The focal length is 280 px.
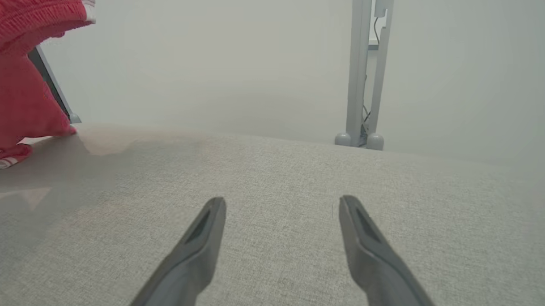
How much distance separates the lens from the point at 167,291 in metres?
0.067

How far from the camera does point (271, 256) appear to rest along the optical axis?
8.53 inches

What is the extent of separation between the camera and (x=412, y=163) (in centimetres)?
33.7

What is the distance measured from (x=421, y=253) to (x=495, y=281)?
0.050 metres

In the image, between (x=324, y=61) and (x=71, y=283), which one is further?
(x=324, y=61)

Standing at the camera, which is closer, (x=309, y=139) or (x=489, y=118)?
(x=489, y=118)

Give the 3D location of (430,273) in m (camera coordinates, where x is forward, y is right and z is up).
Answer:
(0.196, 0.113, -0.086)

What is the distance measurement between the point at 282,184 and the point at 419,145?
0.455m

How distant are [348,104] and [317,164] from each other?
0.339m

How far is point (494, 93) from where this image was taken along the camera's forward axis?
51.3cm

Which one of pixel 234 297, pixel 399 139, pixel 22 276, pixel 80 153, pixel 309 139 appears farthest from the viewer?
pixel 309 139

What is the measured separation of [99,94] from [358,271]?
3.268 ft

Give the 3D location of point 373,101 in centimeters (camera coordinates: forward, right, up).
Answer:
(60.9, 22.0, 11.2)

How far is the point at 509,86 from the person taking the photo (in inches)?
19.59

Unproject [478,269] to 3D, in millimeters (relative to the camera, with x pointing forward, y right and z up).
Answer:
(197, 150, -85)

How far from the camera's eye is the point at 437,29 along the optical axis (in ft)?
1.625

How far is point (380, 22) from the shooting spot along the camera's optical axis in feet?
1.730

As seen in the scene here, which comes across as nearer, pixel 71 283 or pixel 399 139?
pixel 71 283

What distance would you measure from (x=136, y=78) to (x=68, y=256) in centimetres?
67.1

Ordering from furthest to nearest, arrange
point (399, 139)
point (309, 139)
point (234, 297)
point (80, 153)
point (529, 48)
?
point (309, 139), point (399, 139), point (529, 48), point (80, 153), point (234, 297)

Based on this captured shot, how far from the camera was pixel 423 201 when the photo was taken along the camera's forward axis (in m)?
0.265

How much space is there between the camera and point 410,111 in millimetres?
589

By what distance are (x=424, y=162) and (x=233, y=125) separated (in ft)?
1.712
